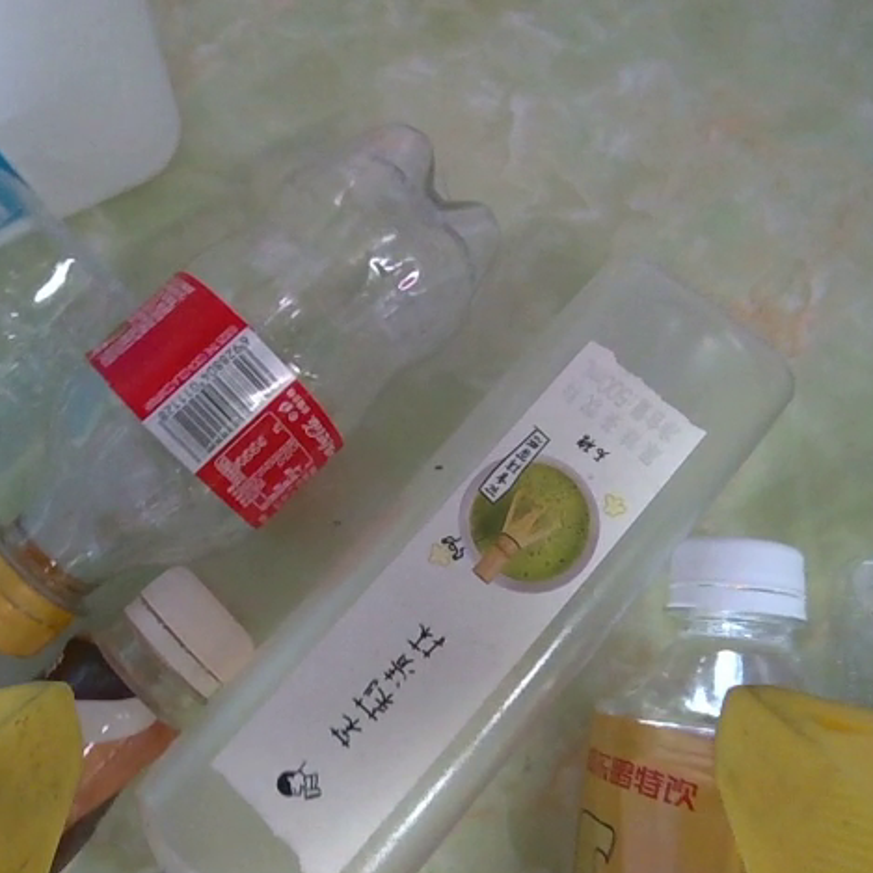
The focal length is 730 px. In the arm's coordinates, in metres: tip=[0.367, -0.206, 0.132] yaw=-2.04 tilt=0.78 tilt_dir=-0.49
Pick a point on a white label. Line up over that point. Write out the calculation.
White label: pixel (481, 615)
Spot straight below the gripper: (391, 666)
Gap right in the image ≈ 0.018 m
Gap up in the image ≈ 0.010 m
Image right, in the arm's axes = (cos(yaw), sin(yaw)) = (cos(-2.04), sin(-2.04)) = (-0.452, -0.892)
Image up, in the arm's axes = (-sin(yaw), cos(yaw)) = (0.892, -0.452)
Move = gap right × image right + gap up × image up = 0.018 × (-0.452, -0.892) + 0.010 × (0.892, -0.452) = (0.001, -0.021) m
Goal = tip + move = (0.367, -0.206) + (0.001, -0.021) = (0.368, -0.227) m
Length of the move = √(0.001² + (-0.021)²) = 0.021 m
Lined up before the move (within 0.02 m)? 0.021 ≥ 0.02, so no
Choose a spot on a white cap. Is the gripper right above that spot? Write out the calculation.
White cap: pixel (738, 579)
Spot straight below the gripper: (391, 666)
Gap right in the image ≈ 0.082 m
Gap up in the image ≈ 0.020 m
Image right, in the arm's axes = (cos(yaw), sin(yaw)) = (cos(-2.04), sin(-2.04)) = (-0.452, -0.892)
Image up, in the arm's axes = (-sin(yaw), cos(yaw)) = (0.892, -0.452)
Move = gap right × image right + gap up × image up = 0.082 × (-0.452, -0.892) + 0.020 × (0.892, -0.452) = (-0.019, -0.082) m
Goal = tip + move = (0.367, -0.206) + (-0.019, -0.082) = (0.348, -0.288) m
Length of the move = √((-0.019)² + (-0.082)²) = 0.084 m
Lined up (within 0.02 m)? 0.084 ≥ 0.02, so no
